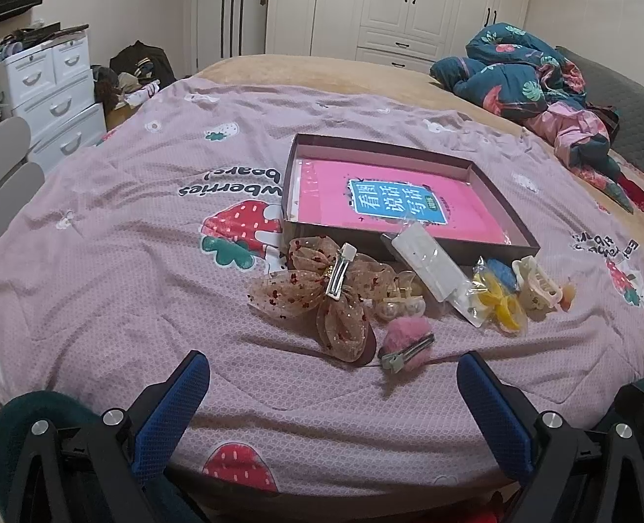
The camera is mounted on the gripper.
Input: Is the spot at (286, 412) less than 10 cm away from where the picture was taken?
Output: No.
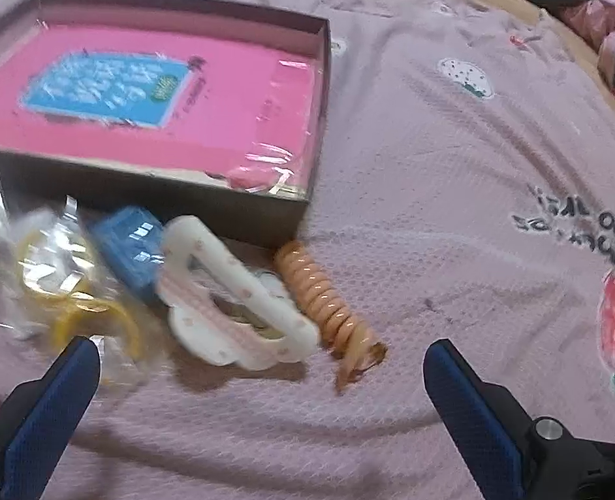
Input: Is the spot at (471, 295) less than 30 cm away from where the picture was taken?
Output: Yes.
